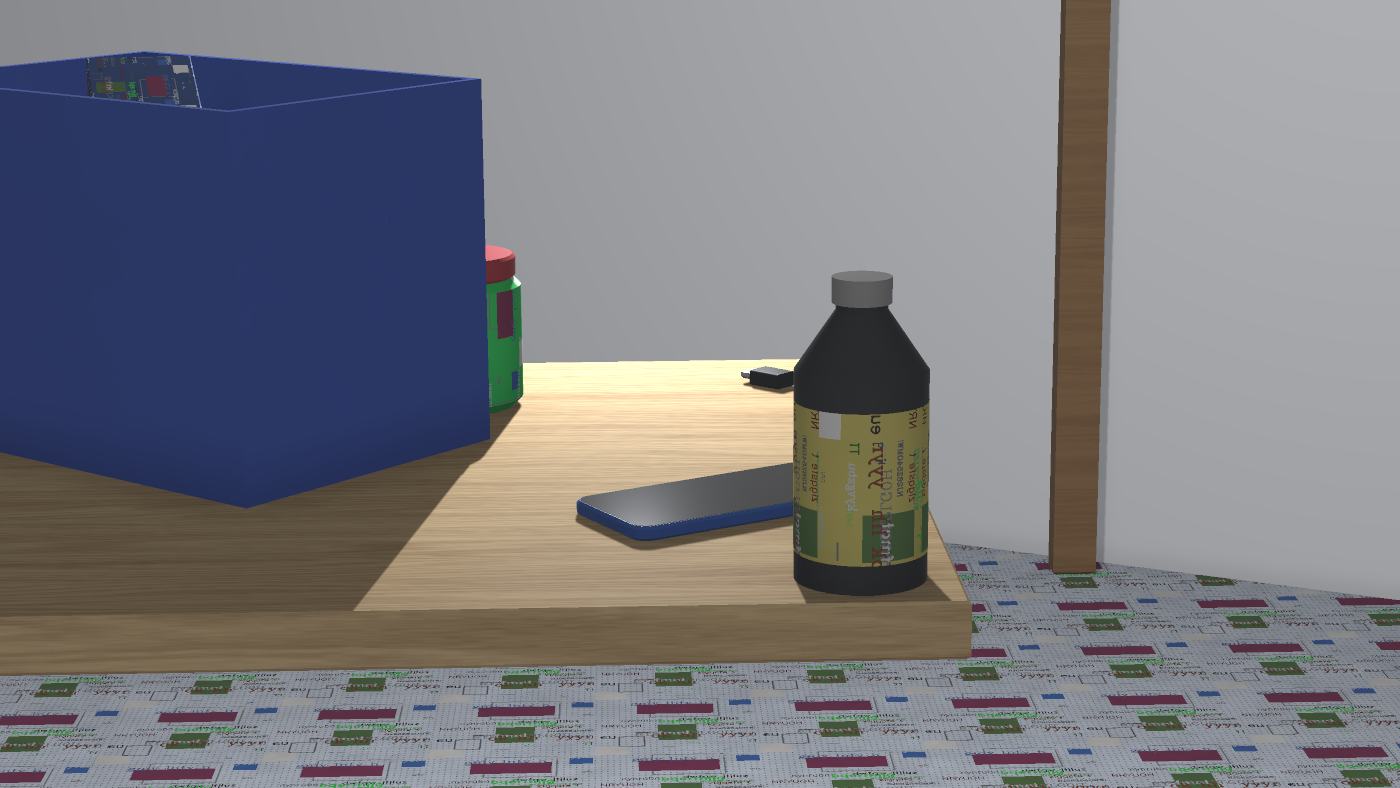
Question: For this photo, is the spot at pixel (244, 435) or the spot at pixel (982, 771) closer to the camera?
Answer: spot at pixel (244, 435)

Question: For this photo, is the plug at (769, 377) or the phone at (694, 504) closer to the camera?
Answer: phone

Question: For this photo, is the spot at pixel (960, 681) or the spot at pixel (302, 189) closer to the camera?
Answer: spot at pixel (302, 189)

